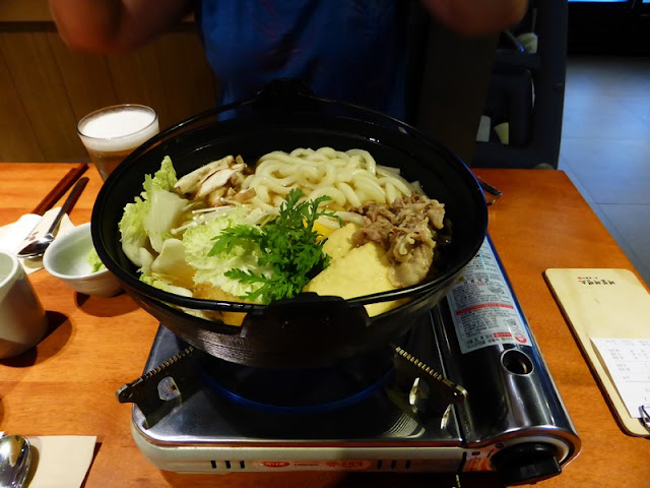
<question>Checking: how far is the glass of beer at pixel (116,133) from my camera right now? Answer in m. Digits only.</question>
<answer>0.623</answer>
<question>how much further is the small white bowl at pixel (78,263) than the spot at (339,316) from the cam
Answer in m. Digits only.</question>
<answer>0.208</answer>
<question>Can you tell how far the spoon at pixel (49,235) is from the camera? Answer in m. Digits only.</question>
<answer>0.570</answer>
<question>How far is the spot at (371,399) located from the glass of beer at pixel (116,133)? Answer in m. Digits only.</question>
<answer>0.381</answer>
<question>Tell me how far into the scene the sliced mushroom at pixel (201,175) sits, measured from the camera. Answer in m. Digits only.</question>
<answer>0.496</answer>
